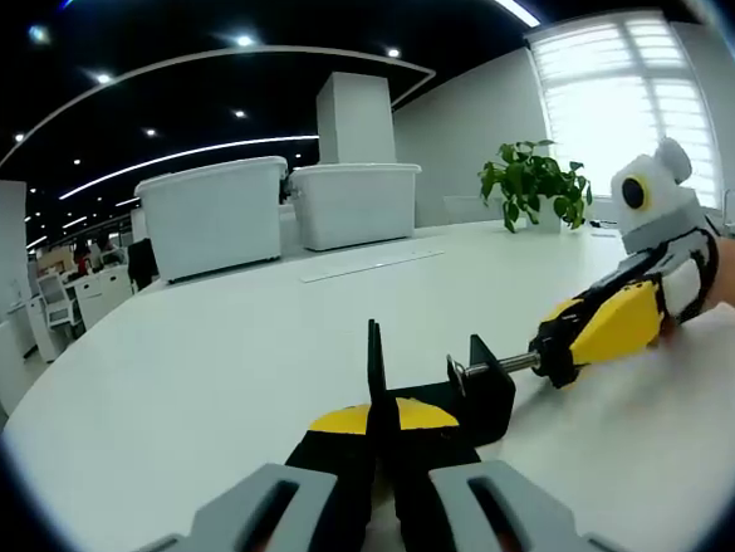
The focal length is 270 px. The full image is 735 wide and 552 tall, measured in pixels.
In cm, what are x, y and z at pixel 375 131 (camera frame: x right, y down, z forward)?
(6.8, -167.8, 277.2)

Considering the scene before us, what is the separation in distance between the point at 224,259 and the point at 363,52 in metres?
2.99

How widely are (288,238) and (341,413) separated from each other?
2.679 feet

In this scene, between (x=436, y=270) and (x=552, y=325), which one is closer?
(x=552, y=325)

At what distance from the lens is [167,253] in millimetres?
560

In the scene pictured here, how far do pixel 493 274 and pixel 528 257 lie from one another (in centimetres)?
14.0

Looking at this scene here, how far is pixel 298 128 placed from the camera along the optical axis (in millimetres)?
4129

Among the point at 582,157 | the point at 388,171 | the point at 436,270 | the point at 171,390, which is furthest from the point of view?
the point at 582,157

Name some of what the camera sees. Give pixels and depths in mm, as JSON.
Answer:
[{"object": "desk", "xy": [225, 382], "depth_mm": 164}]

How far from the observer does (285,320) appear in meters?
0.28

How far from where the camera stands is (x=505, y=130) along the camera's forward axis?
2.25 meters

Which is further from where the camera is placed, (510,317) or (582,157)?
(582,157)

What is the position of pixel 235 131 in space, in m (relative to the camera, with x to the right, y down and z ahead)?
(-2.333, -2.482, 3.712)

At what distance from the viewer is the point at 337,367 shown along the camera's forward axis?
0.18 meters

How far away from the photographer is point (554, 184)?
2.096ft

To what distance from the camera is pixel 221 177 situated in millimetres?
571

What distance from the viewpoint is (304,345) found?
217mm

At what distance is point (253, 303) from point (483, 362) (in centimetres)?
32.4
